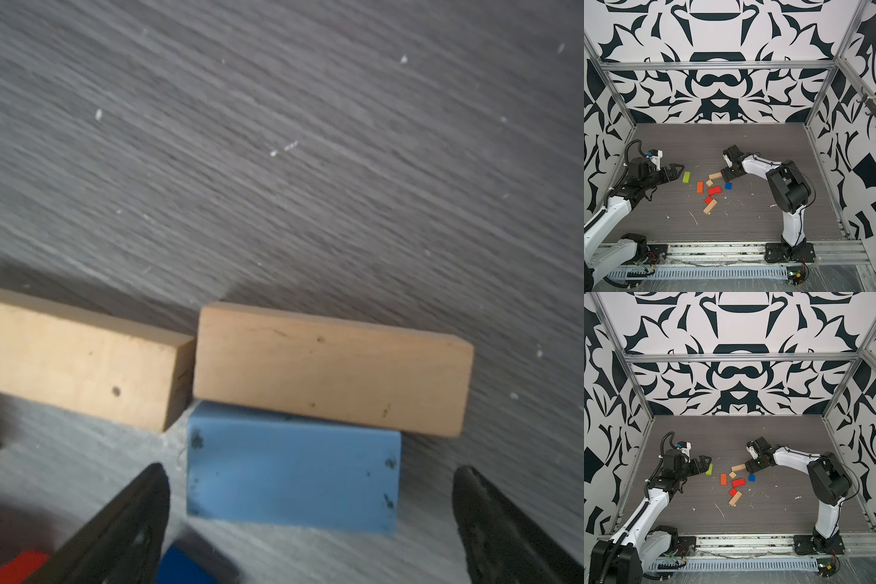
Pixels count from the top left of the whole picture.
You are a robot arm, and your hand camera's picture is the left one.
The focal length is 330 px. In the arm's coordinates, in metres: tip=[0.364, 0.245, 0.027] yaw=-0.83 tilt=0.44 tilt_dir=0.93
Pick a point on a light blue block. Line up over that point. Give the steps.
Light blue block: at (293, 476)
Going straight down, the gripper lands at: (312, 479)
Gap right in the picture ≈ -0.004 m
Gap up in the picture ≈ 0.004 m
Picture right, in the arm's axes = (cos(yaw), sin(yaw)) = (cos(-0.83), sin(-0.83)) = (0.675, -0.738)
Picture up, in the arm's axes = (-sin(yaw), cos(yaw)) = (0.738, 0.675)
Move = gap right × picture right + gap up × picture up = -0.004 × (0.675, -0.738) + 0.004 × (0.738, 0.675) = (0.000, 0.006) m
Goal = tip + move = (0.364, 0.245) + (0.000, 0.006) = (0.364, 0.251) m
Distance to move = √(0.000² + 0.006²) = 0.006 m
Lined up to begin with (within 0.02 m)? 0.006 < 0.02, so yes
